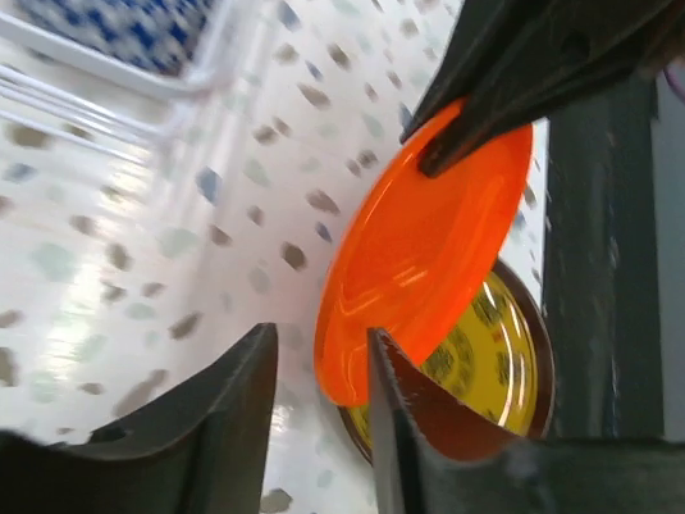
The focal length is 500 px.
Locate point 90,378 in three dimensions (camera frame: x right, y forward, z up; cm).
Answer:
(-11.5, 22.8, -5.6)

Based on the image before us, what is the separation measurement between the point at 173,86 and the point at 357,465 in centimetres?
22.8

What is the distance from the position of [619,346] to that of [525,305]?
0.094 metres

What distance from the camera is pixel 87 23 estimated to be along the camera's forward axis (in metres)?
0.229

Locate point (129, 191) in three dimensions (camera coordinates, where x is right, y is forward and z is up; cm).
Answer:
(-11.0, 25.8, 3.4)

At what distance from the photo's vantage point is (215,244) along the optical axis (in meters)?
0.268

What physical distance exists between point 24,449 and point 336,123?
0.993 feet

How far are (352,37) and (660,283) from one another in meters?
0.304

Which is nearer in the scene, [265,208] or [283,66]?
[265,208]

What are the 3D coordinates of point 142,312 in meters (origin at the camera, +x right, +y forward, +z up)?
(-0.098, 0.244, -0.027)

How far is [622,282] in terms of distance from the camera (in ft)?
1.228

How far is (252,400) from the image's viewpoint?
0.296 feet

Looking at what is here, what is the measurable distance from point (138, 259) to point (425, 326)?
14.5 cm

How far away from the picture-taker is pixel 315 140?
309 mm

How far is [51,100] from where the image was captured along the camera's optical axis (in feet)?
0.836

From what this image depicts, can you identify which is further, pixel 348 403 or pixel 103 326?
pixel 103 326

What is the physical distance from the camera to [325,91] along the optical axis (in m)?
0.323

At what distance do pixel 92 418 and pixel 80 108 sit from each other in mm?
156

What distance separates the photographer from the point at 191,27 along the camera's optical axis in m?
0.247

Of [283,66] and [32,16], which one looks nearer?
[32,16]

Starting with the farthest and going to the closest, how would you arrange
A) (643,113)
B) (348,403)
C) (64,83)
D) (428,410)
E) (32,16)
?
(643,113) → (64,83) → (32,16) → (348,403) → (428,410)

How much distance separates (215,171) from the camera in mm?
279

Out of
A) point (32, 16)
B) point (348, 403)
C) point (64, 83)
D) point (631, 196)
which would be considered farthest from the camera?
point (631, 196)
